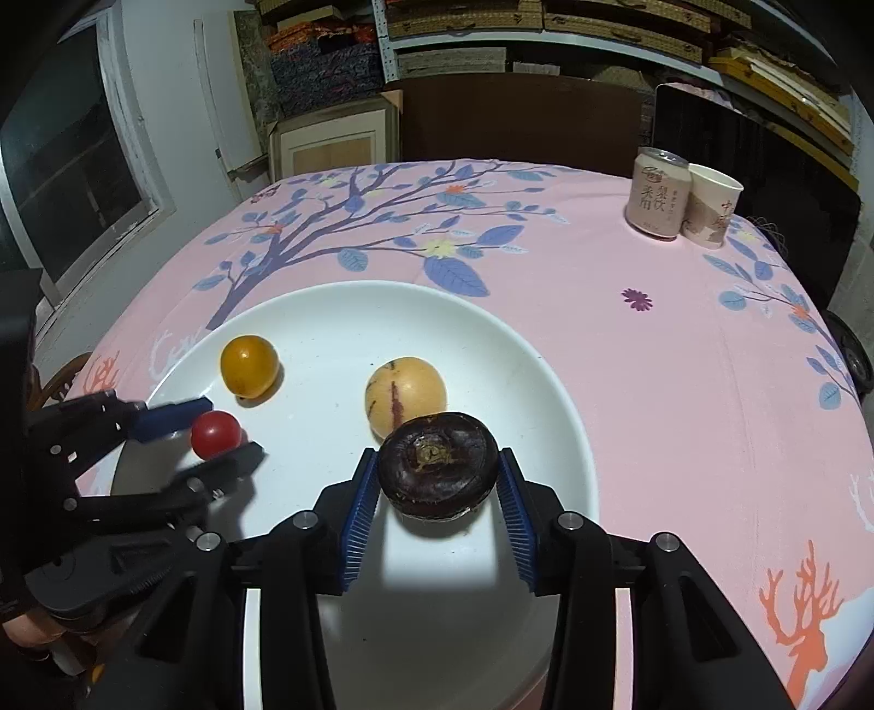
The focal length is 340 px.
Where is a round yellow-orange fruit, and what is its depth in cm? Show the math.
Location: (405, 390)
Opposite edges: (365, 408), (439, 375)
Span in the image = sqrt((439 - 365)**2 + (408 - 375)**2) = 81 px
True span ~ 3.6 cm
Depth = focal length * true span / span in the image = 340 * 3.6 / 81 = 15.1 cm
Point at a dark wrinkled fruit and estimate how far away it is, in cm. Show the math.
Location: (438, 462)
Opposite edges: (379, 479), (497, 456)
Span in the image = sqrt((497 - 379)**2 + (479 - 456)**2) = 120 px
True span ~ 4.0 cm
Depth = focal length * true span / span in the image = 340 * 4.0 / 120 = 11.3 cm
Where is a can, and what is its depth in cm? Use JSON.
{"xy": [660, 181], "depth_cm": 23.5}
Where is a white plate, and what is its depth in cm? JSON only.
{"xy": [438, 622], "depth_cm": 10.7}
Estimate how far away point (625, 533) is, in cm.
12.8
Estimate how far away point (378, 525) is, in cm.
13.8
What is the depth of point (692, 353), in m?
0.186
